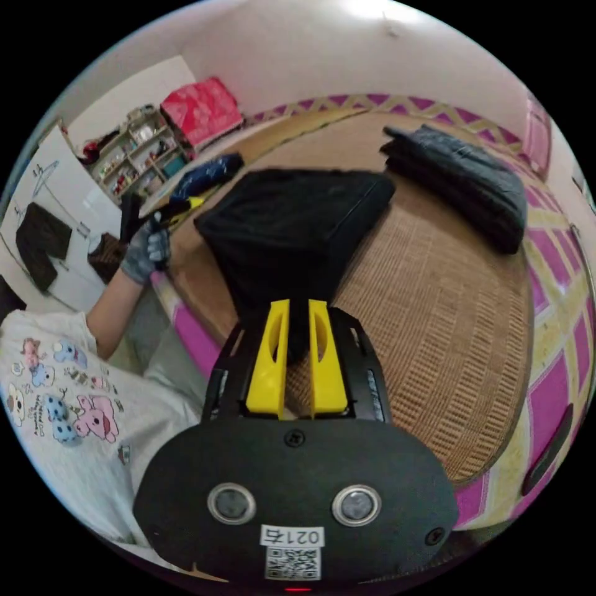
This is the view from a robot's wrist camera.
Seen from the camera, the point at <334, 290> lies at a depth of 25 centimetres.
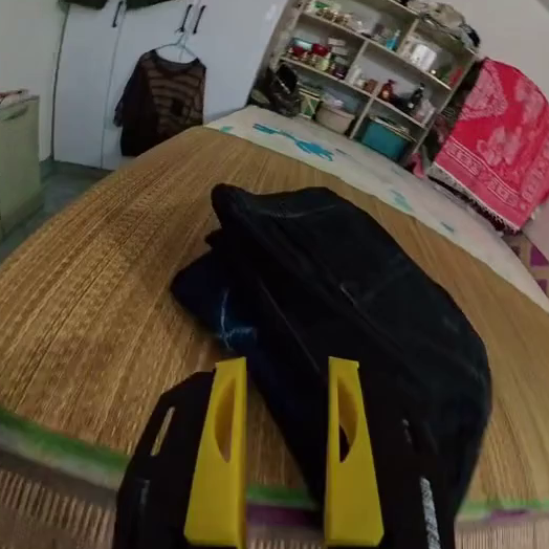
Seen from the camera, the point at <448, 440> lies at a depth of 20 centimetres.
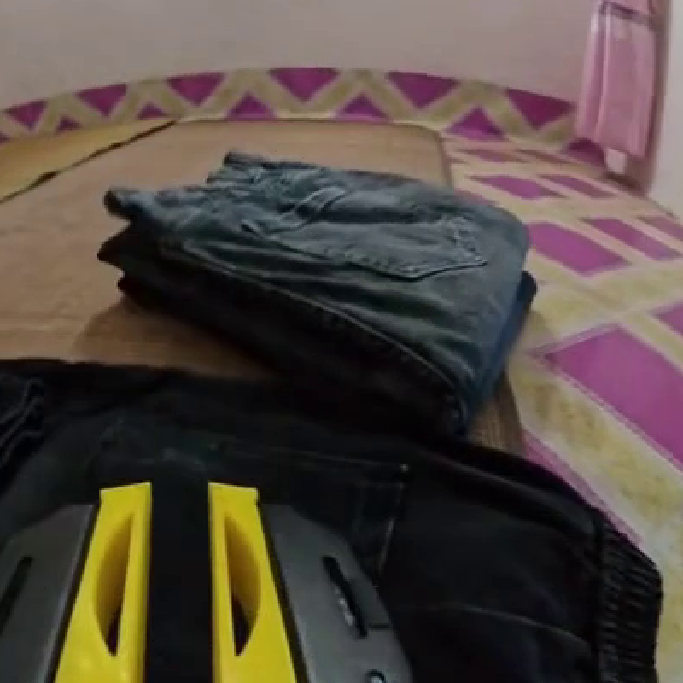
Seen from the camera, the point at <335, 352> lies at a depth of 36 centimetres.
